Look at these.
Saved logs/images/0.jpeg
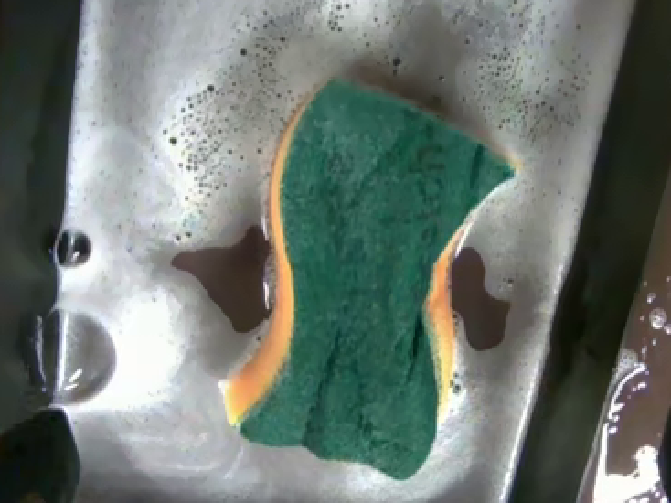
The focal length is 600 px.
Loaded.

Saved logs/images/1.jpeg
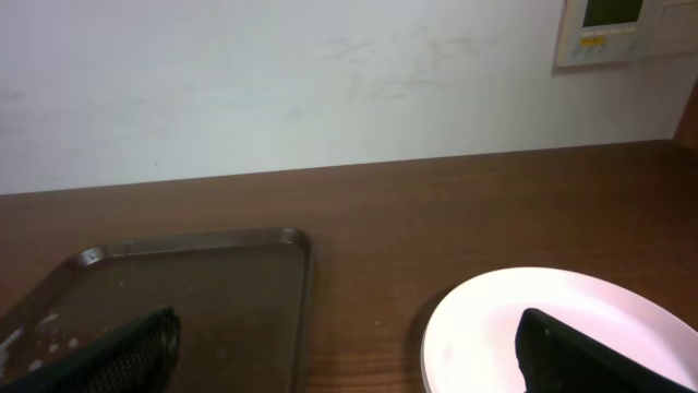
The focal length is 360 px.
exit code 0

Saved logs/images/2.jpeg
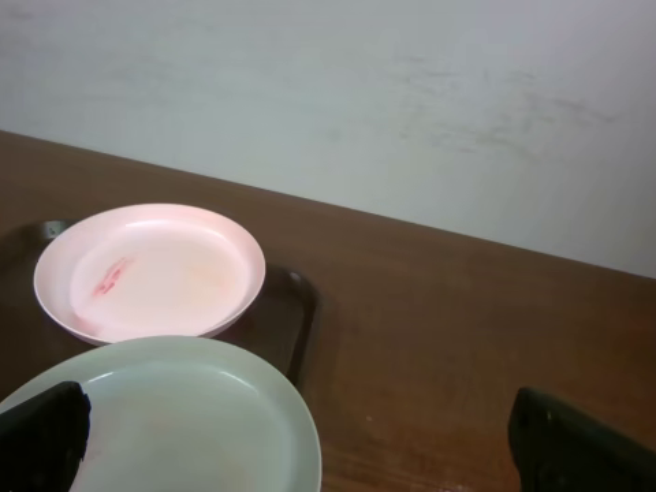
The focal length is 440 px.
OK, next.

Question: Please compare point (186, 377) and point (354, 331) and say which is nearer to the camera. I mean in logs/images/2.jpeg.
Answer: point (186, 377)

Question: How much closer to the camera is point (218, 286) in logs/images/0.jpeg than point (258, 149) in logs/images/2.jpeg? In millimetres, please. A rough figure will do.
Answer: 411

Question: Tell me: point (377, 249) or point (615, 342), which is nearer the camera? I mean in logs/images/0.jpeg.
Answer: point (377, 249)

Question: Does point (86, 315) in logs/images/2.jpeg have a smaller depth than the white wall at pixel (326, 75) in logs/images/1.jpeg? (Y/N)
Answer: Y

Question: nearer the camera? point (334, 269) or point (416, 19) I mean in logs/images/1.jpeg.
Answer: point (334, 269)

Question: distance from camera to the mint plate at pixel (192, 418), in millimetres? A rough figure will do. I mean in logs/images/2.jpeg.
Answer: 279

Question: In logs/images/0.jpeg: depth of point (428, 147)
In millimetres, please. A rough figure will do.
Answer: 165

